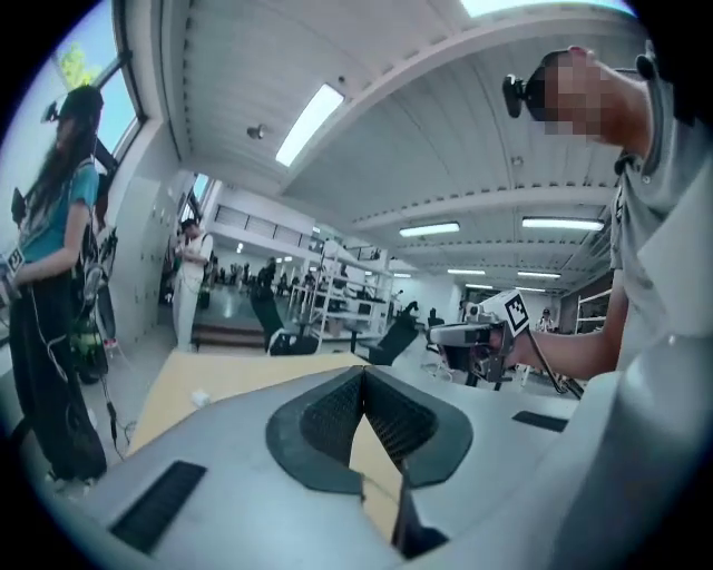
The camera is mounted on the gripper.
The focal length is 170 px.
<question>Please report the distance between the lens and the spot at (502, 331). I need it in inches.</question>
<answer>8.9 in.</answer>
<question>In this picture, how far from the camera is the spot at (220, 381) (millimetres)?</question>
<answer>456 mm.</answer>
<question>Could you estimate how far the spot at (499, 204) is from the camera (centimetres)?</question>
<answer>183.4 cm.</answer>
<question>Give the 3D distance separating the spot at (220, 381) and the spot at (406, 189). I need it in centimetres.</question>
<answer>299.1 cm.</answer>
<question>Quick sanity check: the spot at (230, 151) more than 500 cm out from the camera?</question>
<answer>No.</answer>
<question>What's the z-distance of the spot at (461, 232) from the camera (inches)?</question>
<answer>129.3 in.</answer>
